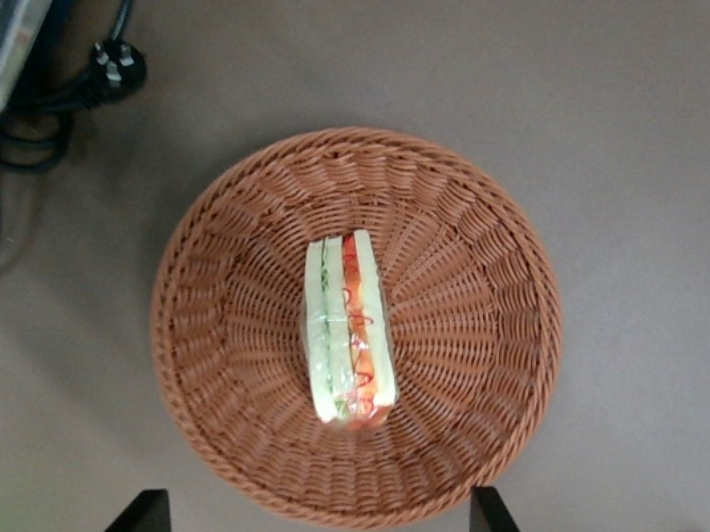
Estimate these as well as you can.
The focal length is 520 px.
Question: Does the width of the basket located at (469, 285) exceed 170 mm? Answer yes or no.
Answer: Yes.

Question: depth from camera for the basket located at (469, 285)
I need it in mm. Reply in plain English.
Answer: The estimated depth of the basket located at (469, 285) from the camera is 397 mm.

